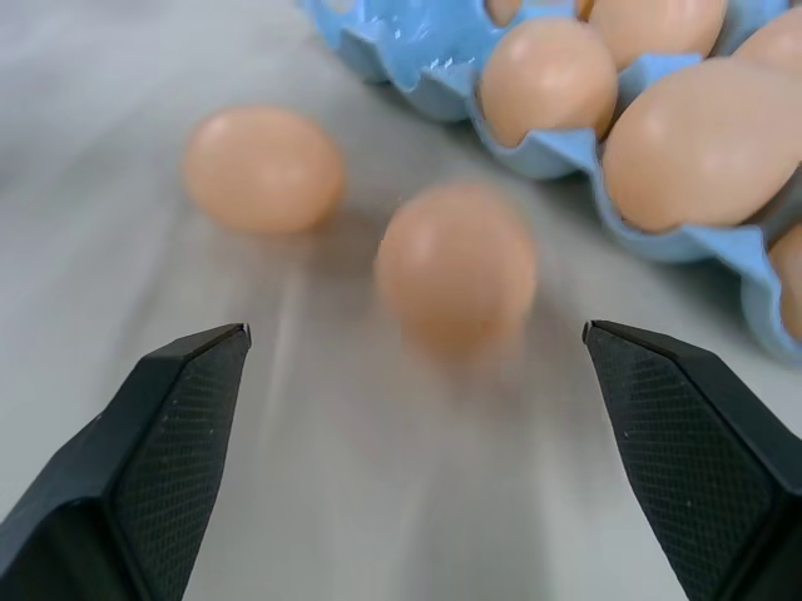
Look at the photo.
Any idea how wide the egg at (263, 168) is?
~0.047 m.
